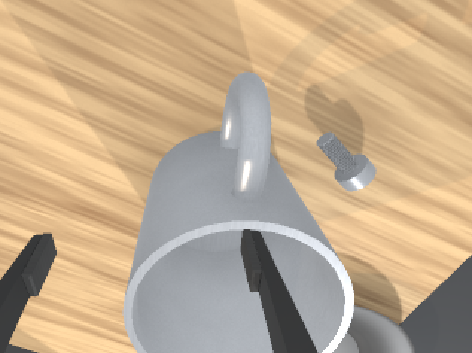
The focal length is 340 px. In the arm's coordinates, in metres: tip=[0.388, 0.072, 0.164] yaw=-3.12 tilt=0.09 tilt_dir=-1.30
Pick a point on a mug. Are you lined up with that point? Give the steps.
Mug: pixel (206, 274)
Going straight down, the gripper lands at: (166, 138)
Error right in the picture ~ 0.021 m
Error up in the picture ~ -0.072 m
Picture right, in the arm's axes = (cos(yaw), sin(yaw)) = (cos(-3.12), sin(-3.12)) = (-1.000, -0.022)
Picture up, in the arm's axes = (-sin(yaw), cos(yaw)) = (0.022, -1.000)
Move = error right * picture right + error up * picture up = 0.021 * (-1.000, -0.022) + (-0.072) * (0.022, -1.000) = (-0.023, 0.072) m
New position = tip + move = (0.388, 0.072) + (-0.023, 0.072) = (0.365, 0.144) m
Length of the move = sqrt((-0.023)**2 + 0.072**2) = 0.076 m
Lined up (within 0.02 m)? 0.076 >= 0.02, so no
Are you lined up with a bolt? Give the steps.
Bolt: pixel (347, 166)
Going straight down, the gripper lands at: (166, 138)
Error right in the picture ~ 0.095 m
Error up in the picture ~ -0.011 m
Picture right, in the arm's axes = (cos(yaw), sin(yaw)) = (cos(-3.12), sin(-3.12)) = (-1.000, -0.022)
Picture up, in the arm's axes = (-sin(yaw), cos(yaw)) = (0.022, -1.000)
Move = error right * picture right + error up * picture up = 0.095 * (-1.000, -0.022) + (-0.011) * (0.022, -1.000) = (-0.095, 0.009) m
New position = tip + move = (0.388, 0.072) + (-0.095, 0.009) = (0.293, 0.081) m
Length of the move = sqrt((-0.095)**2 + 0.009**2) = 0.095 m
Lined up (within 0.02 m)? 0.095 >= 0.02, so no
